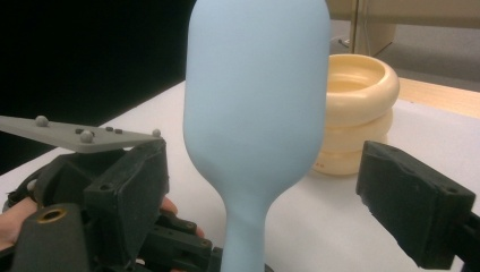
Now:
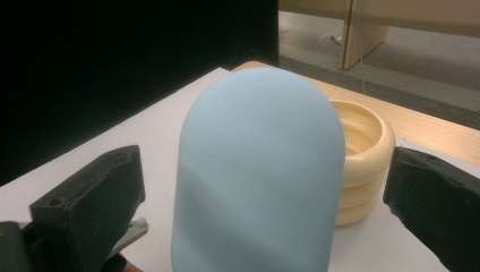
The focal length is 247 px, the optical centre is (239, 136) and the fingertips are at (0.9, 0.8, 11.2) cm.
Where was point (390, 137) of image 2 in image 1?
[395, 80]
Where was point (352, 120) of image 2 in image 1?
[355, 74]
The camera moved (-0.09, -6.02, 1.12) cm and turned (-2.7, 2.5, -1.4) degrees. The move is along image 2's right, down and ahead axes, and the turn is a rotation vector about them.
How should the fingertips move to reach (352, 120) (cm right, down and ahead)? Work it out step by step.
In image 1: (355, 74)
Lens distortion: small
Without the rotation = (355, 74) rotated by (2.7, -2.5, 1.4) degrees = (345, 66)
Shift in y = 66 − 120 = -54 px
Pixels from centre = 66 − 136 = -70 px
Depth = (focal length × move down − pixels from centre × move ahead) / shift = (247 × (-6.02) − (-70) × 1.12) / (-54) = (-1486.94 − (-78.4)) / (-54) = -1408.54 / (-54) = 26.1 cm
Right of the camera ≈ 12.1 cm
Down from the camera ≈ -1.7 cm
From the fingertips = (right, down, depth) − fingertips = (12.1, -1.7, 26.1) − (0.9, 0.8, 11.2) = (11.2, -2.5, 14.9) cm
Is that point where the fingertips would close? no
